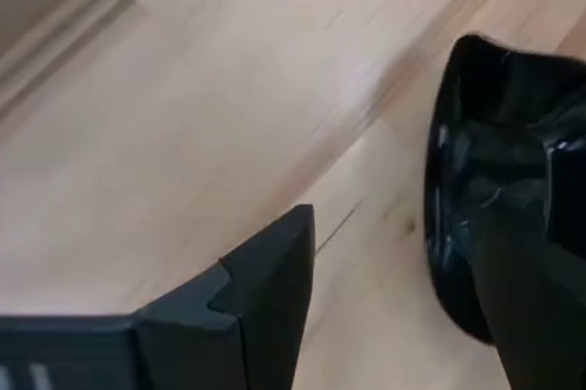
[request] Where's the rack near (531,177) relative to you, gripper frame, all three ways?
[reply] 4.2cm right, 0.2cm up, 2.8cm forward
